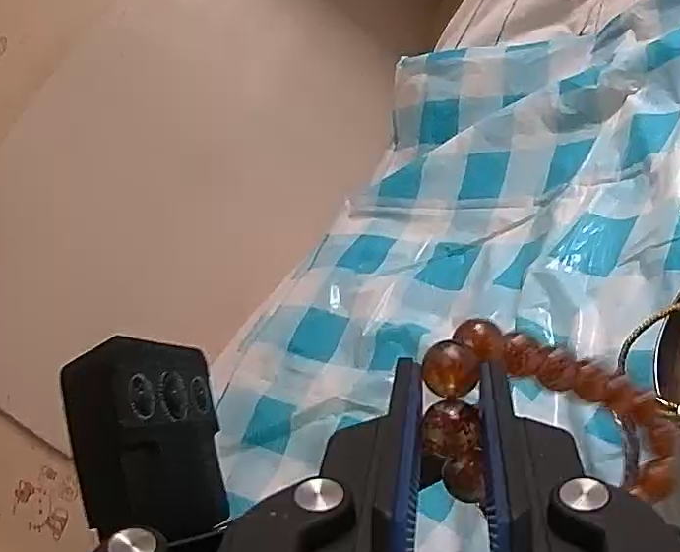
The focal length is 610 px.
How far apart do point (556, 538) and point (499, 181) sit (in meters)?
0.568

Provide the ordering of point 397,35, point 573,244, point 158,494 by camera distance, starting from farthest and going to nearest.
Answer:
point 397,35 → point 573,244 → point 158,494

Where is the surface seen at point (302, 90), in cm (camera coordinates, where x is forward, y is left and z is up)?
(103.0, 7.2, 32.3)

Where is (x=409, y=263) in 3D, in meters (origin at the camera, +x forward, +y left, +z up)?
(0.634, -0.073, 0.013)

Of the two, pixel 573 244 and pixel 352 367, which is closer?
pixel 573 244

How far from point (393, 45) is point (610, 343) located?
879mm

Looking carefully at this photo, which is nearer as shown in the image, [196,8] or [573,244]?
[573,244]

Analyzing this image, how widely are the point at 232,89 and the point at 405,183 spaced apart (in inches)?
17.95

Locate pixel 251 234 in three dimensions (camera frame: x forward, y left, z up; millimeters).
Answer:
(994, 147, 66)

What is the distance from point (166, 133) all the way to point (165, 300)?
0.276 metres

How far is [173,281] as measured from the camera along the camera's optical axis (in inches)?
37.66

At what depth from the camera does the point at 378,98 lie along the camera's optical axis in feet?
3.464

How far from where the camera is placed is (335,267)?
68.7cm

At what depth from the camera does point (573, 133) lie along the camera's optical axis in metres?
0.545

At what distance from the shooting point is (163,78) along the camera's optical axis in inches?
38.61

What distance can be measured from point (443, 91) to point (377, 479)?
69.4cm

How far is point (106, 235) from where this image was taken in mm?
937

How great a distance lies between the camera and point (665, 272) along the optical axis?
322mm

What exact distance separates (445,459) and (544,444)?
2.8 centimetres

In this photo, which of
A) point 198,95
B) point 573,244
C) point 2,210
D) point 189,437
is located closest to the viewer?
point 189,437

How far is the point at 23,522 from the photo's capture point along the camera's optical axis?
845 millimetres

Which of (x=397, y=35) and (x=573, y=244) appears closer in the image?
(x=573, y=244)

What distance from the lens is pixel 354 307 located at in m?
0.626
